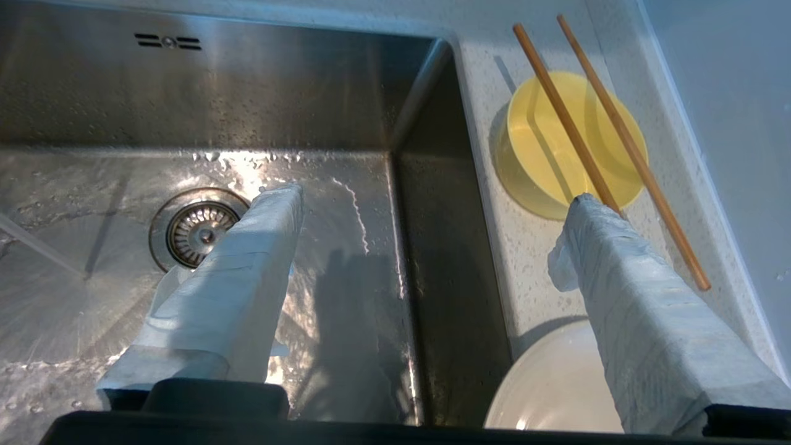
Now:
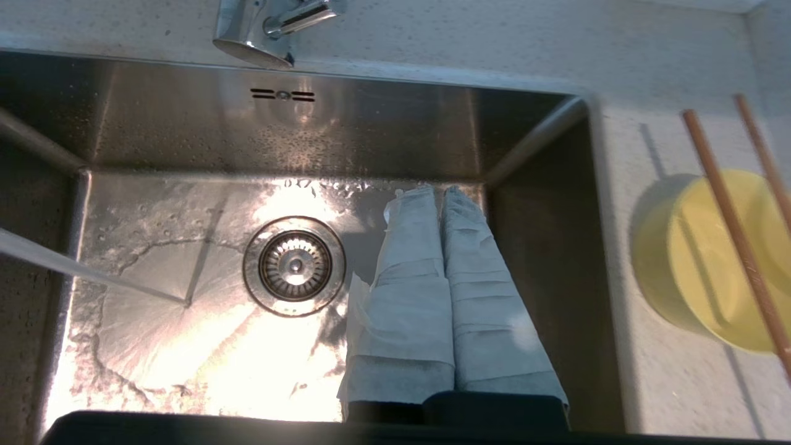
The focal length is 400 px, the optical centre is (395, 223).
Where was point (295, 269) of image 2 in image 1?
[206, 239]
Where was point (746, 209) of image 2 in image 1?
[581, 111]
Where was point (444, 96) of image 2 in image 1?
[321, 41]
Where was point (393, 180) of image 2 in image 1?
[301, 151]
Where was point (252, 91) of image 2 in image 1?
[137, 37]
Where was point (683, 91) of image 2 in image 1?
[529, 33]
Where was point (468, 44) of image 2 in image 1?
out of view
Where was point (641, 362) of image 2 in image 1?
[508, 247]
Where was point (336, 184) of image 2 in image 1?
[245, 156]
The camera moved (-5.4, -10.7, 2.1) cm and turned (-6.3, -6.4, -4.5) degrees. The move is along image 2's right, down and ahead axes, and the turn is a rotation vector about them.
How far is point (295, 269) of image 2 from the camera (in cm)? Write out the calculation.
Match in image 1: (206, 239)
Lens distortion: small
Corrected for the turn = (206, 239) rotated by (6.3, 6.4, 4.5) degrees = (259, 183)
Shift in y = 183 - 269 = -86 px
Pixels from centre = 183 - 223 = -40 px
Depth = (focal length * move down - pixels from centre * move ahead) / shift = (400 * (-10.7) - (-40) * 2.1) / (-86) = (-4280 - (-84)) / (-86) = -4196 / (-86) = 48.8 cm
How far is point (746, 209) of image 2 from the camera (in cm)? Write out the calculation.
Match in image 1: (581, 111)
Lens distortion: small
Corrected for the turn = (581, 111) rotated by (6.3, 6.4, 4.5) degrees = (658, 71)
Shift in y = 71 - 209 = -138 px
Pixels from centre = 71 - 223 = -152 px
Depth = (focal length * move down - pixels from centre * move ahead) / shift = (400 * (-10.7) - (-152) * 2.1) / (-138) = (-4280 - (-319.2)) / (-138) = -3960.8 / (-138) = 28.7 cm
